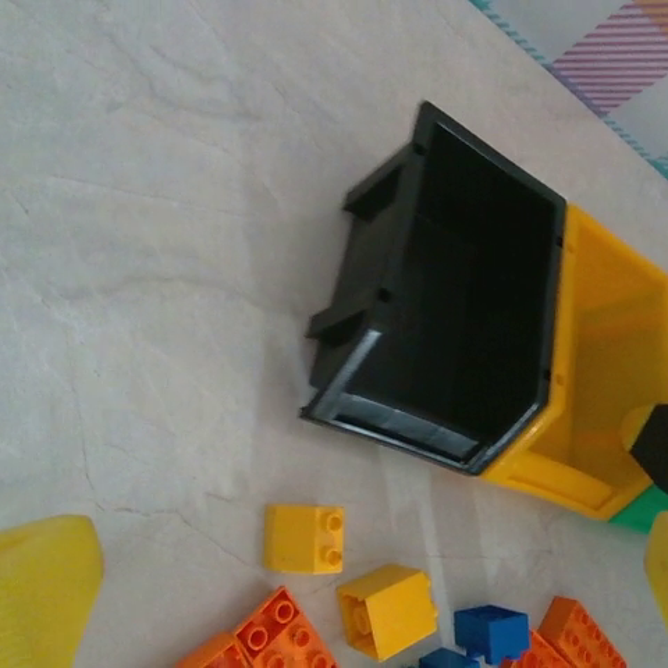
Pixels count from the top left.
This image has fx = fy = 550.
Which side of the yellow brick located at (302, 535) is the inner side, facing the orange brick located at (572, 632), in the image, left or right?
right
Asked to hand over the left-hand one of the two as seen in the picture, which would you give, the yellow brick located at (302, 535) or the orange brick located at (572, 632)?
the yellow brick
